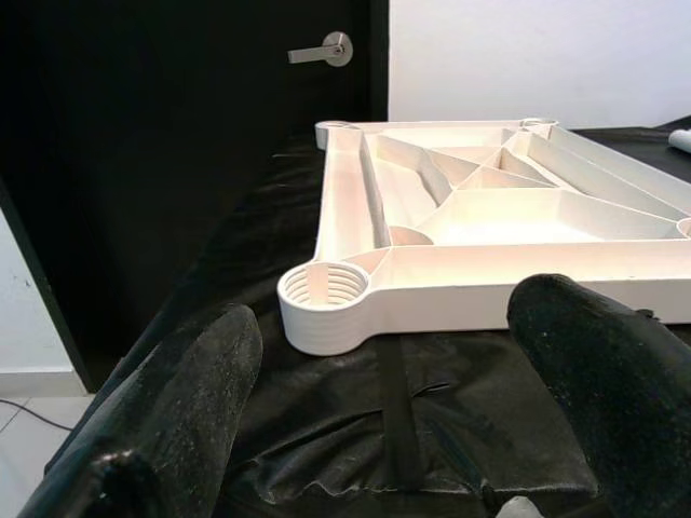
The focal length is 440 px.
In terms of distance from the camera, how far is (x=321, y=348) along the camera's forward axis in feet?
0.795

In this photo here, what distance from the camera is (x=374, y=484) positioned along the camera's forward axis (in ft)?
0.603

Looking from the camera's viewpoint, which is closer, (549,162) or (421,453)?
(421,453)

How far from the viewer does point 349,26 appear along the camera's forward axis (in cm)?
81.6

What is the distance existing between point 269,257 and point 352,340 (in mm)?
143

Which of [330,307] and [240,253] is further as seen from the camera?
[240,253]

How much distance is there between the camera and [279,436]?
0.202 meters

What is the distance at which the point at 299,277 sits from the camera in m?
0.256

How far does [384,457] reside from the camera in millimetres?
192

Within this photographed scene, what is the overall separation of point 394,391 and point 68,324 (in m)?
1.071

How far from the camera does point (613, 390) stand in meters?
0.071

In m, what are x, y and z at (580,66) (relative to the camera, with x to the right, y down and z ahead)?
(0.425, -0.366, 0.813)

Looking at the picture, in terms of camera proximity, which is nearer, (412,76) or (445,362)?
(445,362)

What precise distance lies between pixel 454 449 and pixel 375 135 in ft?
1.593

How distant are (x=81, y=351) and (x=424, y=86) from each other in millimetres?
1011

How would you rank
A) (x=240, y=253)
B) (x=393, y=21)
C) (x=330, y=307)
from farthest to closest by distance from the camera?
(x=393, y=21), (x=240, y=253), (x=330, y=307)

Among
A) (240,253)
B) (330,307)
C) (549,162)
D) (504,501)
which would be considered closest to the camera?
(504,501)

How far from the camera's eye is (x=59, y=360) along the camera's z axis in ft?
3.566

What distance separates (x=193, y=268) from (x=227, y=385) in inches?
11.34

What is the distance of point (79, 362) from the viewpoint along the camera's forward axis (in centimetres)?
108.4

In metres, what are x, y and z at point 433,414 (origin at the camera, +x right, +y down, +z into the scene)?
(0.039, 0.074, 0.211)

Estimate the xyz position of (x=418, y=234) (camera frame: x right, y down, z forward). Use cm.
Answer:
(4.6, -1.9, 30.5)

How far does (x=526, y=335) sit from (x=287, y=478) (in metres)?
0.134
